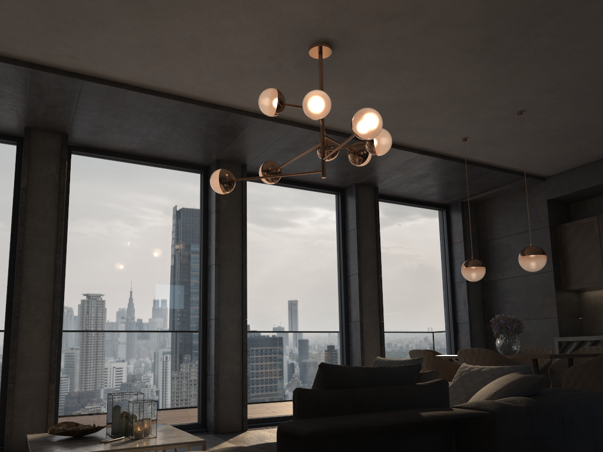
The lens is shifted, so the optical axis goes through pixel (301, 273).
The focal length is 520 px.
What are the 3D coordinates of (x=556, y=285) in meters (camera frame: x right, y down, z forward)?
(3.29, 0.16, 6.70)

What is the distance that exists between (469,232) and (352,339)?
103 inches

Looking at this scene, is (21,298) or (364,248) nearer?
(21,298)

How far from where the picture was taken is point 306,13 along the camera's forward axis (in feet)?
11.3

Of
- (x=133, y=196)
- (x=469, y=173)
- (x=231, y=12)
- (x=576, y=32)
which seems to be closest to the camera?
(x=231, y=12)

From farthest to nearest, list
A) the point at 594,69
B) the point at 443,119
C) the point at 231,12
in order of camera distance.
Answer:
the point at 443,119, the point at 594,69, the point at 231,12

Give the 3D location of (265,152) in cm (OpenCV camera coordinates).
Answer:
(-40, -133, 570)

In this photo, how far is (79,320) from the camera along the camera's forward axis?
5.23 meters

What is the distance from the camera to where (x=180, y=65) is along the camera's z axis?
4047mm

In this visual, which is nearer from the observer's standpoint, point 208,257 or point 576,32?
point 576,32

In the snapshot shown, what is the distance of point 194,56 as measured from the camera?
393 cm

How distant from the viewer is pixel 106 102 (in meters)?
4.52

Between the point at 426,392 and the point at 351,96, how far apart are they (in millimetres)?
3132

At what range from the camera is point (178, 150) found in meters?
5.61

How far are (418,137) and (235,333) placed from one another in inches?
114

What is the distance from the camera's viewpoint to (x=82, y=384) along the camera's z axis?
16.9ft

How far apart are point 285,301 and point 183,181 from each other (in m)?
1.86

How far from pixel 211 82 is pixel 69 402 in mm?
3322

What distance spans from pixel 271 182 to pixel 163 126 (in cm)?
145

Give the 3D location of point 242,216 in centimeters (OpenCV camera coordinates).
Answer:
(-68, -66, 597)

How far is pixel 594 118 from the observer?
513 centimetres

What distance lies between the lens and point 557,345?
648cm
